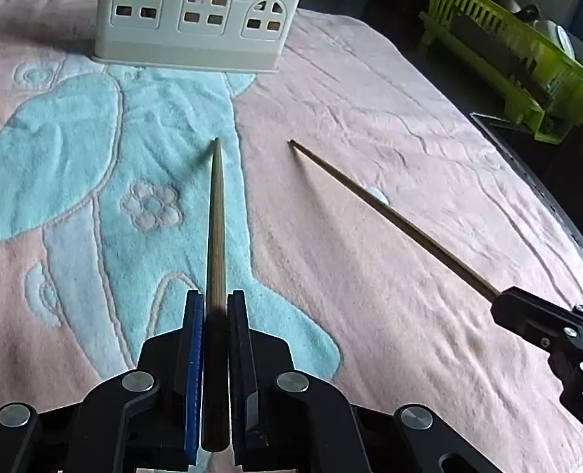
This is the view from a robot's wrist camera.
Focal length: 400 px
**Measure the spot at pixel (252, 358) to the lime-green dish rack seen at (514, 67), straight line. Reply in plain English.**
The actual distance between the spot at pixel (252, 358) and the lime-green dish rack seen at (514, 67) is close to 77.8 centimeters.

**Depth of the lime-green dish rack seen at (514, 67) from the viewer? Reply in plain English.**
The distance between the lens and the lime-green dish rack seen at (514, 67) is 63.3 centimeters.

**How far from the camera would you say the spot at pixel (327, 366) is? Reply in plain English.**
The distance from the camera to the spot at pixel (327, 366) is 20.1 centimeters.

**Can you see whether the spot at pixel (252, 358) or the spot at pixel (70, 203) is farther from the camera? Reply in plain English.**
Of the pair the spot at pixel (252, 358) and the spot at pixel (70, 203), the one farther out is the spot at pixel (70, 203).

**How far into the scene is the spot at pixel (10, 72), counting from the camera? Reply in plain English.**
Along the camera's viewing axis, the spot at pixel (10, 72) is 26.0 centimeters out.

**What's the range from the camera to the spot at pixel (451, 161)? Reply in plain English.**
The camera's distance to the spot at pixel (451, 161) comes out to 39.5 centimeters.

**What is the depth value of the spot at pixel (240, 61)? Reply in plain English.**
The spot at pixel (240, 61) lies at roughly 36.8 centimeters from the camera.

